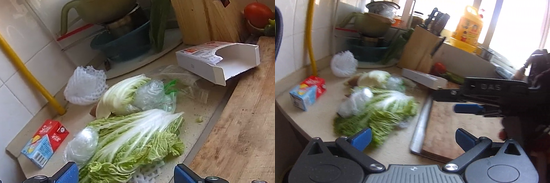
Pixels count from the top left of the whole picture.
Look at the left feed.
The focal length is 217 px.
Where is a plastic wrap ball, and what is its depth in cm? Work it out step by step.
Pixel: (83, 143)
Edges: (72, 139), (93, 154)
Size in pixels = √((93 - 72)² + (154 - 139)²) = 26 px
Real size ≈ 4.0 cm
Depth = focal length × real size / size in pixels = 217 × 4.0 / 26 = 33.4 cm
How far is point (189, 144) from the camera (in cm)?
28.6
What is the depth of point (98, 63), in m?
0.643
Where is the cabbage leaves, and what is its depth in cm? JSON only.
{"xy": [133, 150], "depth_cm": 29.0}
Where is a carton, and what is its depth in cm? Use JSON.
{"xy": [45, 143], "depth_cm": 43.8}
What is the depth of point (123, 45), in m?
0.508
